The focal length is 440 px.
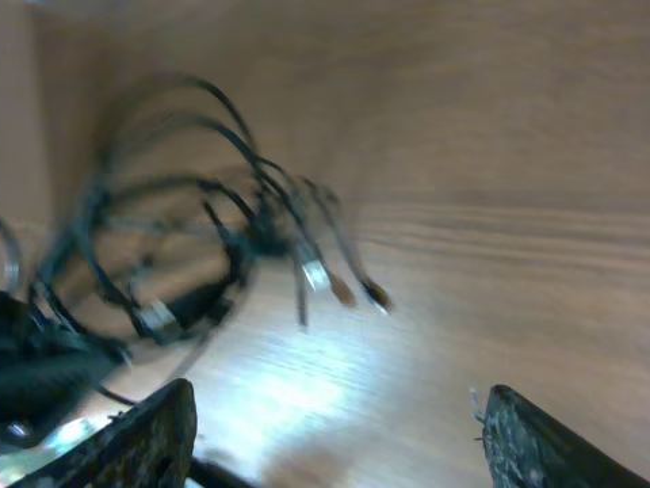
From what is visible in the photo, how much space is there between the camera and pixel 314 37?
39.9 centimetres

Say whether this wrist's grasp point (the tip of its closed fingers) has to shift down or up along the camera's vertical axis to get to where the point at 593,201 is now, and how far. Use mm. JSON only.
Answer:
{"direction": "up", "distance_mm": 61}

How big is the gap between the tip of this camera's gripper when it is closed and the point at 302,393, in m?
0.393

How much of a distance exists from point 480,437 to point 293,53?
0.374 meters

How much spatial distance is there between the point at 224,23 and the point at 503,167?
346 millimetres

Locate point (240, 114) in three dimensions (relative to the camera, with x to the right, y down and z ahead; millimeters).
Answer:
(-91, -140, 479)

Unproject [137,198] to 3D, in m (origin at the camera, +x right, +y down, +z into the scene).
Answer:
(-0.271, -0.066, 0.648)

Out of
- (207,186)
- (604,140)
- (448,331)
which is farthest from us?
(207,186)

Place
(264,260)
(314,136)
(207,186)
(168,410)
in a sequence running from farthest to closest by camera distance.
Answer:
(207,186), (264,260), (314,136), (168,410)

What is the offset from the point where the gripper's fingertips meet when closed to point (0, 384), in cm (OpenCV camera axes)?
(-14.4, 2.6, 10.0)

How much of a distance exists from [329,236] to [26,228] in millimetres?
702

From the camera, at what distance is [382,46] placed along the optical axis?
35.4cm

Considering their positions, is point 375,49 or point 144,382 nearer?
point 375,49

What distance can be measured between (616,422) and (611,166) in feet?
0.538

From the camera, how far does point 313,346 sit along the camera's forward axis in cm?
44.7

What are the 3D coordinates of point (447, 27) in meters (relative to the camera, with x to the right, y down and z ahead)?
(0.090, -0.158, 0.317)

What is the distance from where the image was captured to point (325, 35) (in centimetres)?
39.0

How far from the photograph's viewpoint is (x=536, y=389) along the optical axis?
0.305m

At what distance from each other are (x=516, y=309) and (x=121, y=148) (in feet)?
1.955

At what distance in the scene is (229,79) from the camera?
0.484 meters

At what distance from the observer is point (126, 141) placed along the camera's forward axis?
64.9 centimetres

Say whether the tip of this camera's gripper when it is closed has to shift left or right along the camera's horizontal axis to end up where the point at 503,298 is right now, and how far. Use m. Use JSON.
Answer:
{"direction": "right", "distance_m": 0.125}

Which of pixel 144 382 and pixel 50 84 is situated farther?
pixel 50 84

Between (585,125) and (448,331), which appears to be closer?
(585,125)

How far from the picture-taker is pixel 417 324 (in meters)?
0.364

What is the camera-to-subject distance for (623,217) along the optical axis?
0.258 meters

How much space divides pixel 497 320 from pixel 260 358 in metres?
0.285
